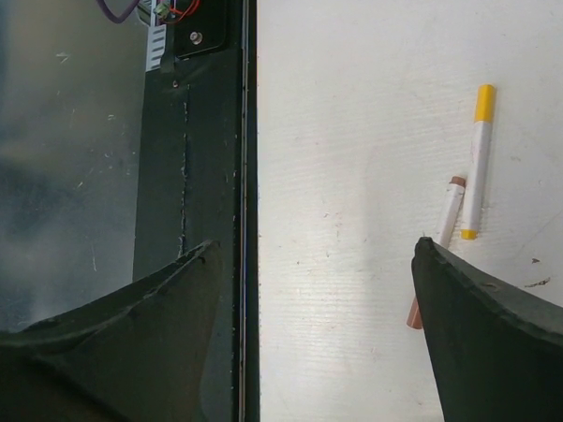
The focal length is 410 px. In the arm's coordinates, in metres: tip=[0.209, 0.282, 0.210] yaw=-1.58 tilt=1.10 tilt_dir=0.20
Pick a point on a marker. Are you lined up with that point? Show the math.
Marker: pixel (484, 109)
Spot straight below the gripper: (409, 261)
Gap right in the picture ≈ 0.065 m
Gap up in the picture ≈ 0.117 m
Picture right, in the arm's axes = (cos(yaw), sin(yaw)) = (cos(-1.58), sin(-1.58)) = (-0.009, -1.000)
Picture up, in the arm's axes = (-sin(yaw), cos(yaw)) = (1.000, -0.009)
Move = gap right * picture right + gap up * picture up = 0.065 * (-0.009, -1.000) + 0.117 * (1.000, -0.009) = (0.116, -0.066) m
New position = tip + move = (0.209, 0.282) + (0.116, -0.066) = (0.325, 0.216) m
Distance to move = sqrt(0.116^2 + (-0.066)^2) = 0.133 m
Lined up (within 0.02 m)? 0.133 >= 0.02, so no
